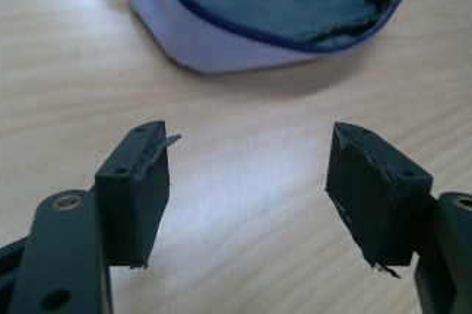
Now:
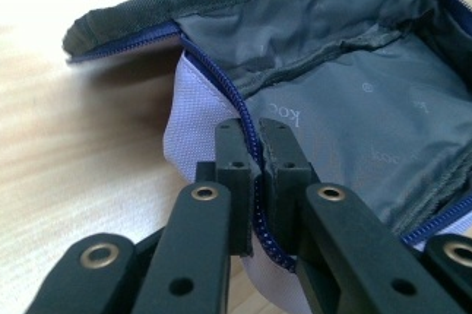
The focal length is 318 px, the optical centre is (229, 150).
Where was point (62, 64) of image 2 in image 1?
[104, 23]
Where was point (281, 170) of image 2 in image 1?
moved
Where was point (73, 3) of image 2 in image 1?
out of view
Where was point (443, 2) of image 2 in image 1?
moved
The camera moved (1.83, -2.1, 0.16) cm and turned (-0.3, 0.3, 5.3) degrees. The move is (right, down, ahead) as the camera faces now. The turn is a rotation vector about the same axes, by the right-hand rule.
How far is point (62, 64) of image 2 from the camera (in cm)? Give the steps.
Same point in image 1: (104, 23)
Lens distortion: small
Corrected for the turn = (104, 23) rotated by (0.3, -0.3, -5.3) degrees = (90, 33)
Parallax in y = 33 - 64 = -31 px
Pixels from centre = 33 - 150 = -117 px
Depth = (focal length · move down - pixels from centre · move ahead) / parallax = (318 · (-2.1) - (-117) · 0.16) / (-31) = (-667.8 - (-18.72)) / (-31) = -649.08 / (-31) = 20.9 cm
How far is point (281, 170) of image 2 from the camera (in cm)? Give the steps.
Same point in image 1: it moved, so can't triangulate
Depth by eye ≈ 8.4 cm
